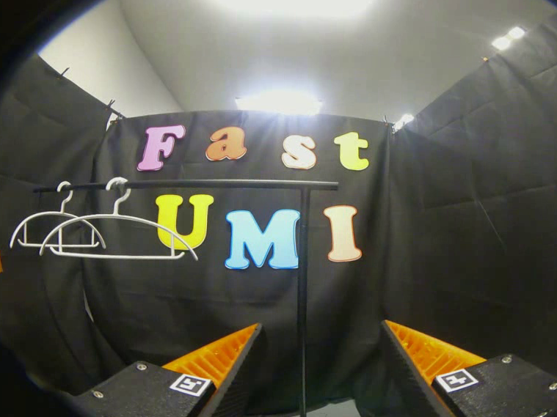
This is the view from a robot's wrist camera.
### Would you say the rail seen at <187, 185> or the surface at <253, 97> is farther from the camera?
The surface at <253, 97> is further away.

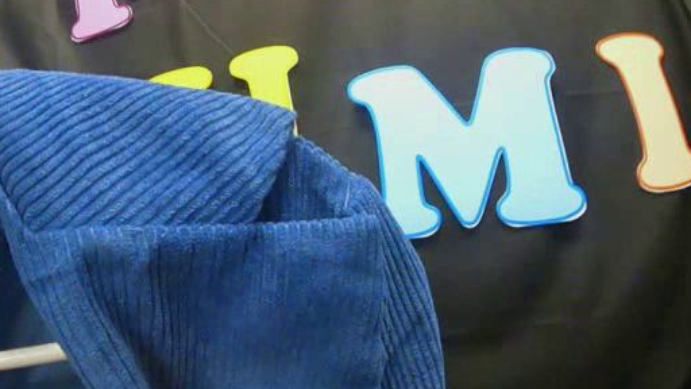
### Would you say the surface at <19, 195> or the surface at <123, 85> is farther from the camera?
The surface at <123, 85> is further away.

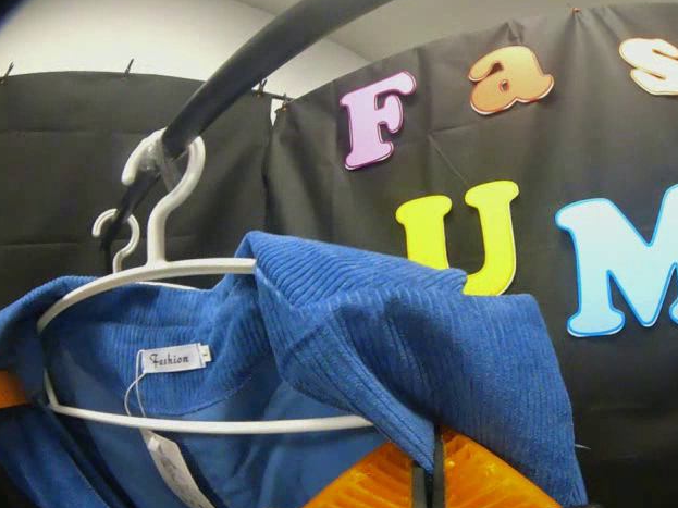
### Would you say the garment seen at <382, 346> or the surface at <509, 261> is farther from the camera?
The surface at <509, 261> is further away.

